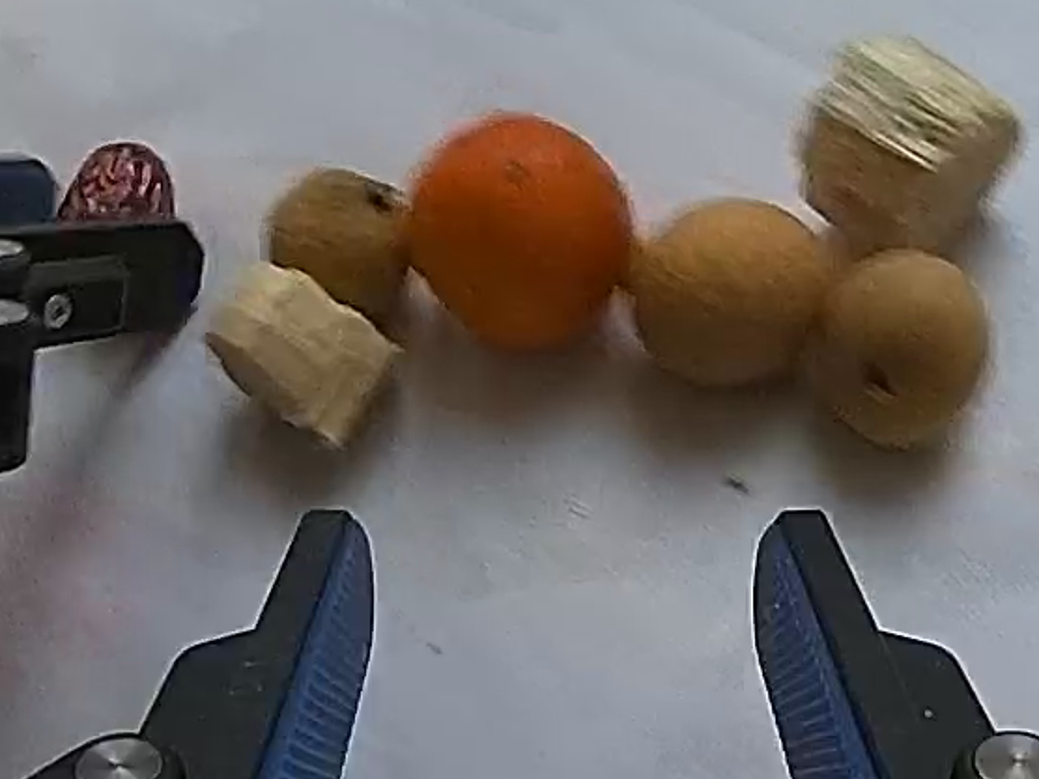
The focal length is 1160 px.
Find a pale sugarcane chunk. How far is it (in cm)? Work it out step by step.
Position in the image: (912, 137)
Edges: (841, 233), (952, 64)
Size in pixels = sqrt((952 - 841)^2 + (233 - 64)^2) = 202 px
Actual size: about 2.9 cm
Depth = focal length * actual size / size in pixels = 1160 * 2.9 / 202 = 16.7 cm
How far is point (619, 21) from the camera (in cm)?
21.0
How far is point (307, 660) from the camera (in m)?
0.10
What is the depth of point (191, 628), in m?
0.16
